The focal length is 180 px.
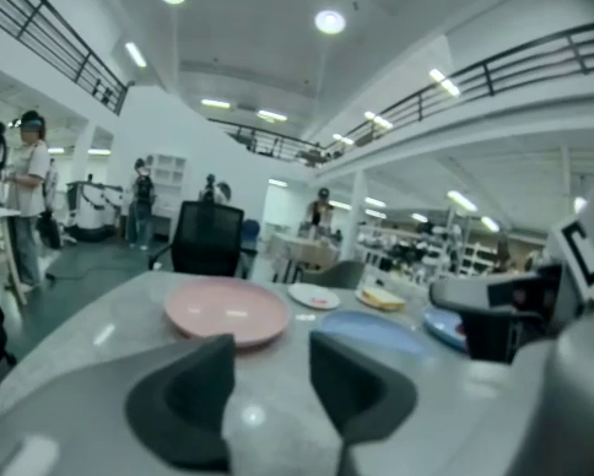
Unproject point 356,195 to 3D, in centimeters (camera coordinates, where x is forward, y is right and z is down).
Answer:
(384.3, 126.4, -89.2)

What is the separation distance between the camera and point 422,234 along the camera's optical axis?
2382 millimetres

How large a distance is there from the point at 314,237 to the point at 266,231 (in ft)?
13.383

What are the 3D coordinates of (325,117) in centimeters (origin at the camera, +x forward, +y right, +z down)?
(615.3, 114.8, -441.4)

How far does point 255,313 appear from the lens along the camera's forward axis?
1.255 ft

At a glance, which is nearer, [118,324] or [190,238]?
[118,324]

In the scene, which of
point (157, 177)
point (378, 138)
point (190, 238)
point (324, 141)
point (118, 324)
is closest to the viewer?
point (118, 324)

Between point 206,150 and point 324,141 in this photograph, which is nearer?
point 206,150

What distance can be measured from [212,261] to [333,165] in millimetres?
4565

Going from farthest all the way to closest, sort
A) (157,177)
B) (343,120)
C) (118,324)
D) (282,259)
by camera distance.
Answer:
(343,120), (157,177), (282,259), (118,324)

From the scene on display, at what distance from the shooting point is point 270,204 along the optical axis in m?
6.296

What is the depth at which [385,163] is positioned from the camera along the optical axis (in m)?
3.151

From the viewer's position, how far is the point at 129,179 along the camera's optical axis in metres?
2.867

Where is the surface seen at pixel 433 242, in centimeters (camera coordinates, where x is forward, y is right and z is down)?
(220.2, 180.4, 4.5)

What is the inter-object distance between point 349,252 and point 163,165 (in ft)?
14.254

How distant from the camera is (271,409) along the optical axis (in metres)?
0.162

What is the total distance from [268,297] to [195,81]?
8.260 metres

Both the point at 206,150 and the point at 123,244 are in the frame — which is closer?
the point at 123,244

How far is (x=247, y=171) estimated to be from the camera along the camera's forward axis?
13.046ft

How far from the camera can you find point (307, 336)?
33.7 centimetres

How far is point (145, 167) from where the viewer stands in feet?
9.455

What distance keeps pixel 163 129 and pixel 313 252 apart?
13.294 ft

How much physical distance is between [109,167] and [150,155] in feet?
3.333
